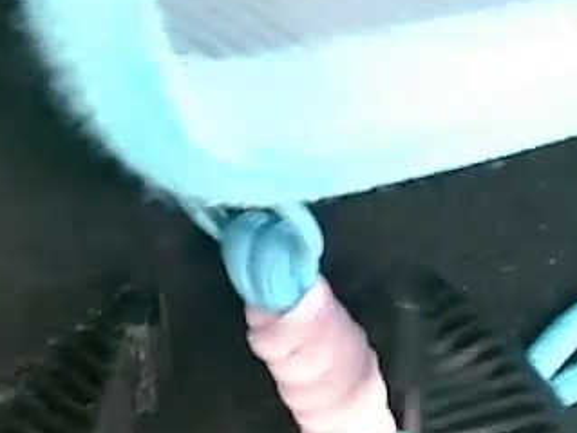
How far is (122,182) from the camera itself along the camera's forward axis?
4.82 inches

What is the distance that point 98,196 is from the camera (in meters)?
0.123

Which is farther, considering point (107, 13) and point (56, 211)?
point (56, 211)

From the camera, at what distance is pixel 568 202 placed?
0.148m

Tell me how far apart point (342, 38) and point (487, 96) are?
2.2 centimetres

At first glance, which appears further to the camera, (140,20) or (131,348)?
(131,348)

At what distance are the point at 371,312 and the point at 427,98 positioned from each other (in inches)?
2.00

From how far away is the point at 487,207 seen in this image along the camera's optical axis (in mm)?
143

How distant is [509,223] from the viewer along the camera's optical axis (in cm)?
14.6

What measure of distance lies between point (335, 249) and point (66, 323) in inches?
1.81

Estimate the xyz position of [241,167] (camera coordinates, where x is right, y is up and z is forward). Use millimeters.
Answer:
(-6, 6, 100)

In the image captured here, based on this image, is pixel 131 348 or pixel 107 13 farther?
pixel 131 348

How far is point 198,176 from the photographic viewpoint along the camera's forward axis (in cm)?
10.0

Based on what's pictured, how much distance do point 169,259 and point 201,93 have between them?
36mm

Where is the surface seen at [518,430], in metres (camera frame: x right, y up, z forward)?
(0.026, -0.024, 0.096)

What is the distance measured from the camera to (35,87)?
0.111m

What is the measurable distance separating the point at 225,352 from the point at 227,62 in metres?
0.055

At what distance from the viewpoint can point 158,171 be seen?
9.9 centimetres

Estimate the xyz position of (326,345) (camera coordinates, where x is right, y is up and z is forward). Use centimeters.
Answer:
(0.6, -1.9, 12.2)

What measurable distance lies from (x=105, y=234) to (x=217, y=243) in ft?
0.059

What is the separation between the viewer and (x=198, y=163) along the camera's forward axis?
0.099 meters
